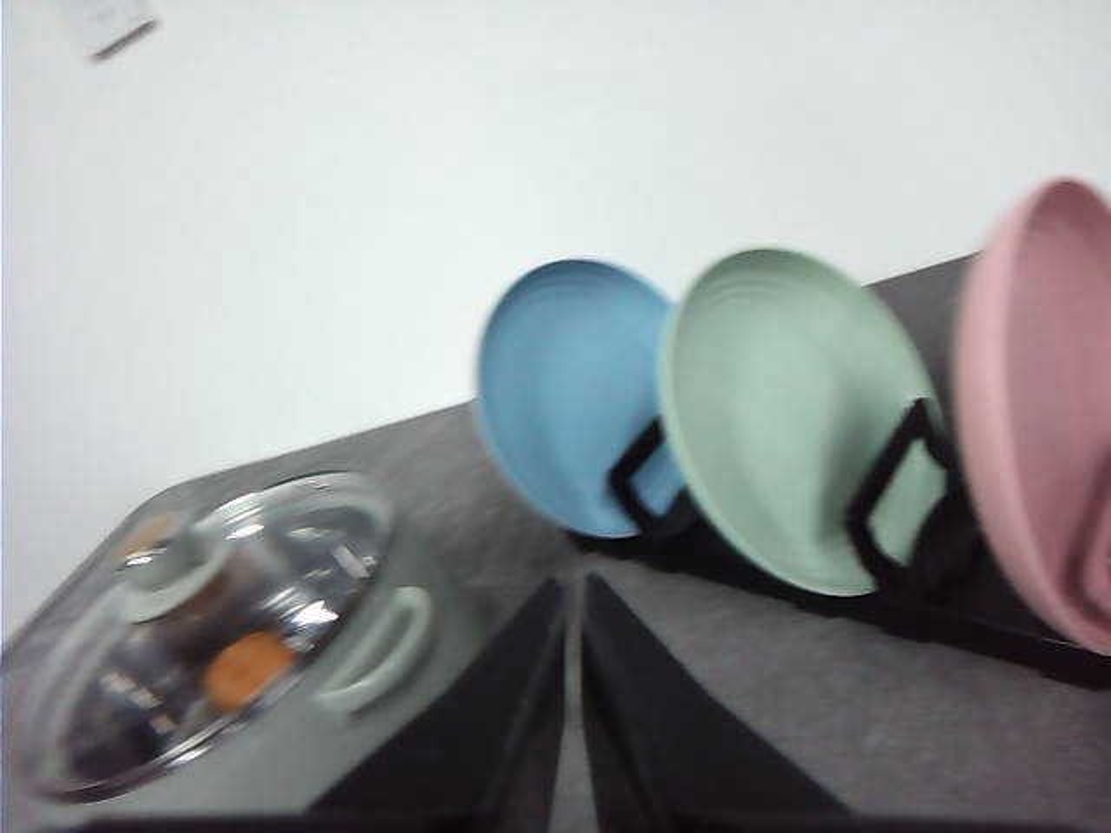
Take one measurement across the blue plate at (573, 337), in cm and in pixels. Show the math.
Real size: about 18.6 cm
Edges: (553, 519), (582, 260)
Apparent size = sqrt((582 - 553)^2 + (519 - 260)^2) = 261 px
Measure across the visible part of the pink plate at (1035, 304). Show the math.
Real size: about 15.8 cm
Edges: (1032, 195), (1032, 606)
Apparent size = 606 - 195 = 411 px
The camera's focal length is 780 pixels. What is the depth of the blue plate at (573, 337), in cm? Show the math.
Depth = focal length * real size / apparent size = 780 * 18.6 / 261 = 55.6 cm
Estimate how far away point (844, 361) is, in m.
0.485
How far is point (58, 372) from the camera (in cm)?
101.6
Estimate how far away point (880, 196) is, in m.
0.696
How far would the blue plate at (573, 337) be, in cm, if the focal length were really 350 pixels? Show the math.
Depth = focal length * real size / apparent size = 350 * 18.6 / 261 = 24.9 cm
